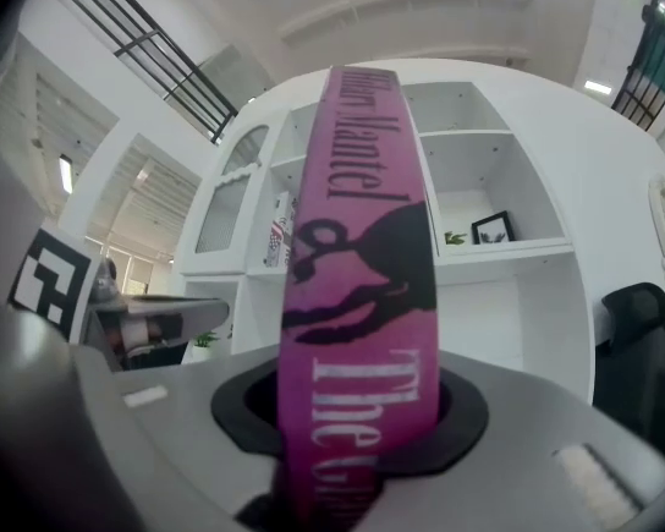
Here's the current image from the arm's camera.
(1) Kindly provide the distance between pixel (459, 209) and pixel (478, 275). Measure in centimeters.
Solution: 26.6 cm
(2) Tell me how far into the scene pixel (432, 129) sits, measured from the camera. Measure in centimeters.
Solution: 55.5 cm
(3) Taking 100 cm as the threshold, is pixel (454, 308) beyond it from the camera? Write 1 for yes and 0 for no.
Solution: 0
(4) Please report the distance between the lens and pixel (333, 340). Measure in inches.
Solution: 2.2 in
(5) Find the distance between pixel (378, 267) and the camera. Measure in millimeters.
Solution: 61 mm
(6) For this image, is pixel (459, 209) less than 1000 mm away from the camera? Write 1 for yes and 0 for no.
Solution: 1
